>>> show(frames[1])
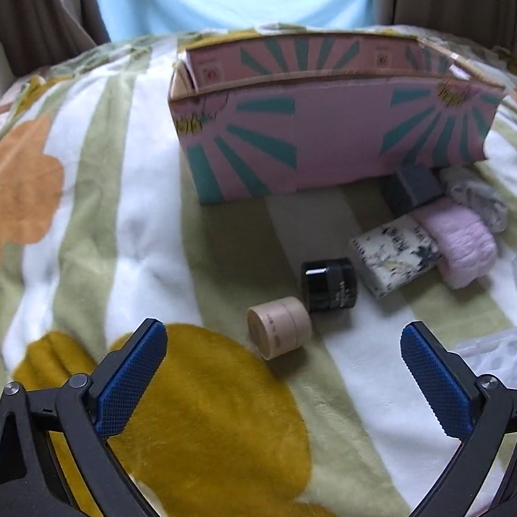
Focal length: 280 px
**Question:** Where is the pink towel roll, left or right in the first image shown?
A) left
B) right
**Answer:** B

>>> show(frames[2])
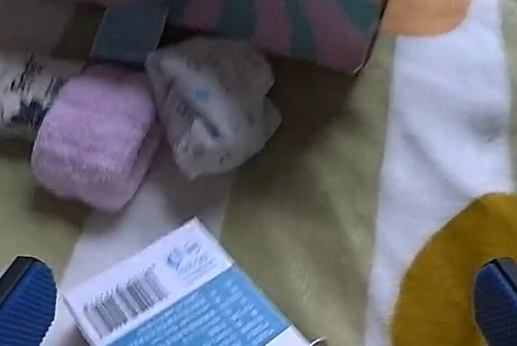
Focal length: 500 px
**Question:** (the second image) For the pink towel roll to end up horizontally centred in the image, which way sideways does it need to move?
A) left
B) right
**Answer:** B

